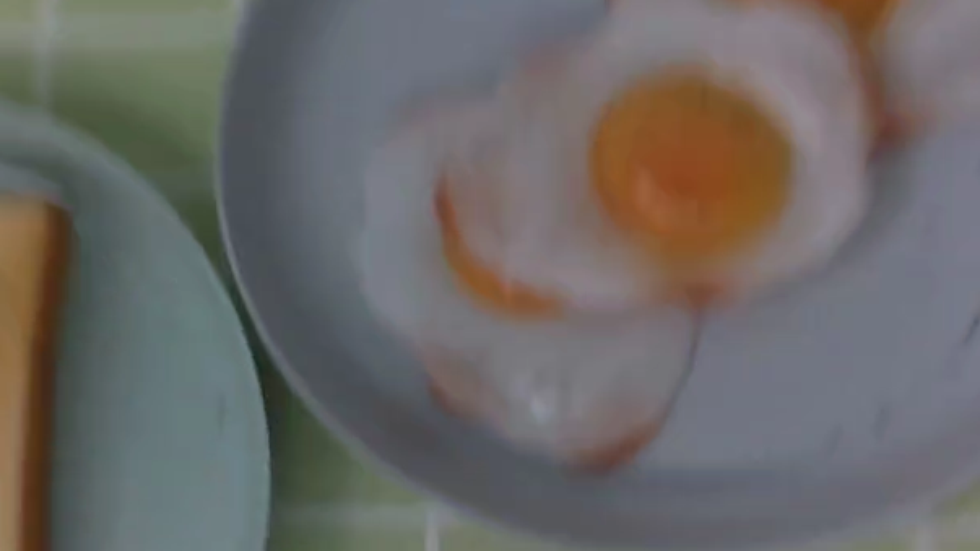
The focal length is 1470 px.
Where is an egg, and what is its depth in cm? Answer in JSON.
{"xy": [559, 377], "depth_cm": 30.5}
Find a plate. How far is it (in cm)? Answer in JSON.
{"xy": [870, 386], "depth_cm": 29.4}
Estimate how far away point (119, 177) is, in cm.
32.6
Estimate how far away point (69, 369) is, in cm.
33.4
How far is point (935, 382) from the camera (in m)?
0.29
